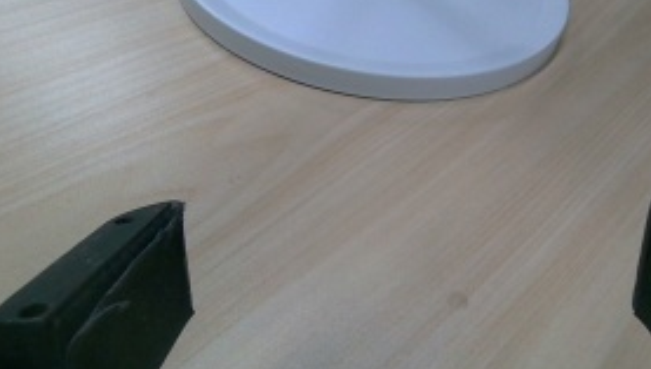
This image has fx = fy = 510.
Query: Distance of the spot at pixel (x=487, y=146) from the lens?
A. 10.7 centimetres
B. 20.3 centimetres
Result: B. 20.3 centimetres
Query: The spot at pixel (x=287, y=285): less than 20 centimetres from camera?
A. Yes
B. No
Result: A. Yes
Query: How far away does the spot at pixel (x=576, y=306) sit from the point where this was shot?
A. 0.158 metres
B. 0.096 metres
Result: A. 0.158 metres
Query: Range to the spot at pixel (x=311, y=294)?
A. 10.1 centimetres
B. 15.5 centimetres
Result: B. 15.5 centimetres
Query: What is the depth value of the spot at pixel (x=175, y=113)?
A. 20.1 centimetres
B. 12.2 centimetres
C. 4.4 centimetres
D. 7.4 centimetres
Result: A. 20.1 centimetres
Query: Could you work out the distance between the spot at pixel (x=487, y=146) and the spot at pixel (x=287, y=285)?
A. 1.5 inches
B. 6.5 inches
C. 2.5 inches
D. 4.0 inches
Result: D. 4.0 inches
